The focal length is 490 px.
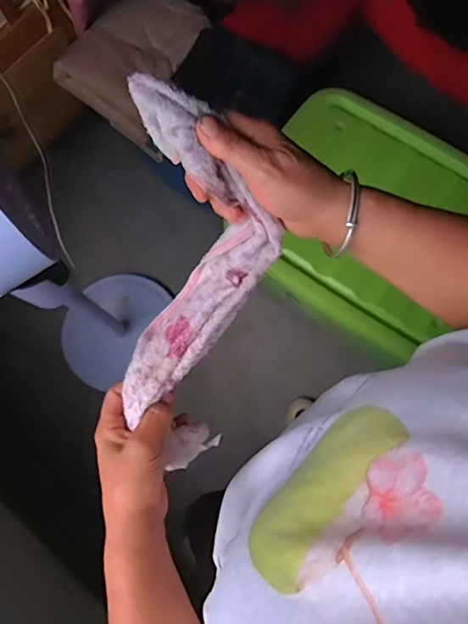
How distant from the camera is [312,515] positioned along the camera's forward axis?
0.859 feet

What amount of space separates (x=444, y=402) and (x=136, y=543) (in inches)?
10.26

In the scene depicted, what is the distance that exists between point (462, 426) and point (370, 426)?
0.174ft

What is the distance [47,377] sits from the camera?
1345 mm

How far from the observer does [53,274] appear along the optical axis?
30.71 inches

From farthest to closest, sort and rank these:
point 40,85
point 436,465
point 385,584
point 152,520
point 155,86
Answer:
point 40,85 → point 152,520 → point 155,86 → point 436,465 → point 385,584

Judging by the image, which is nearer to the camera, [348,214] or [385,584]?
[385,584]

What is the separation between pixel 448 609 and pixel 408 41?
1.274 meters

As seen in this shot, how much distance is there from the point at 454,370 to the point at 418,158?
0.928 meters

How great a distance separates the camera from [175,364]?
41.1 centimetres

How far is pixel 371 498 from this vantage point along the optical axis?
24.5 cm

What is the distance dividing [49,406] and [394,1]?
4.339 feet

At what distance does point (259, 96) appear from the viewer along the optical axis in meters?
1.078

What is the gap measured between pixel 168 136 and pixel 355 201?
5.43 inches

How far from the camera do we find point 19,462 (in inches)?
49.38

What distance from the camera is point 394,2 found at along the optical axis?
3.691 feet

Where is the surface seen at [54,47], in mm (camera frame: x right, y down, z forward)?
(-400, -590, 1092)

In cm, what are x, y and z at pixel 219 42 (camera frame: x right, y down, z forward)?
(-3.1, -56.4, 102.5)

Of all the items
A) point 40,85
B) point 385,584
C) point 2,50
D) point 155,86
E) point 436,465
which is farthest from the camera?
point 40,85

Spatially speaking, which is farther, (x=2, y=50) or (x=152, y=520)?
(x=2, y=50)

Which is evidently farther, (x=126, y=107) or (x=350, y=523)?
(x=126, y=107)

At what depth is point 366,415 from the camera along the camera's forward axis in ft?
0.947

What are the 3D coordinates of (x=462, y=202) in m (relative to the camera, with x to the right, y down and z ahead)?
(0.507, -0.243, 1.085)
